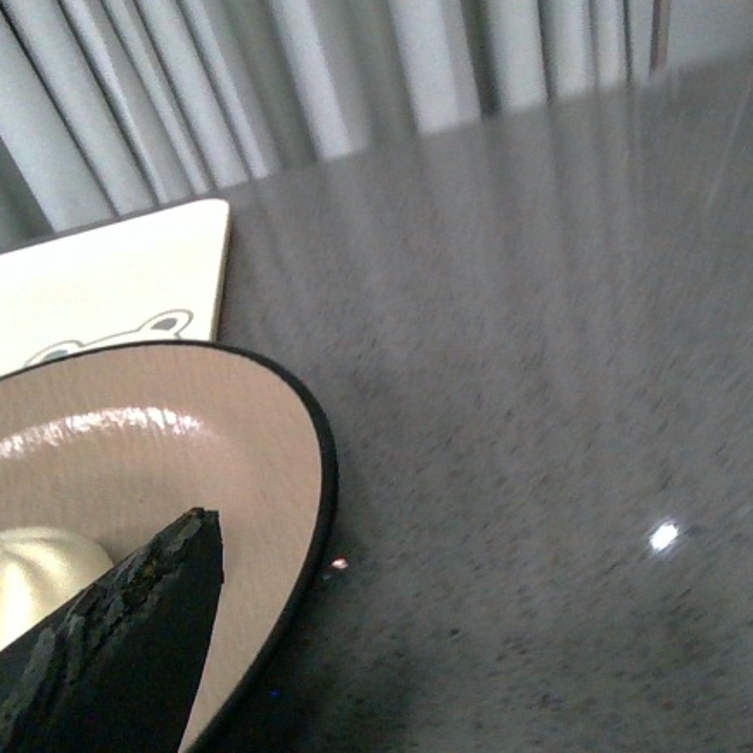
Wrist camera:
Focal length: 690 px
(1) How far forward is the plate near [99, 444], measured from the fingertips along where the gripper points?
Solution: 0.15 meters
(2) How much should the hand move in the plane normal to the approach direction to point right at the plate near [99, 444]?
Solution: left by 0.14 meters, down by 0.09 meters
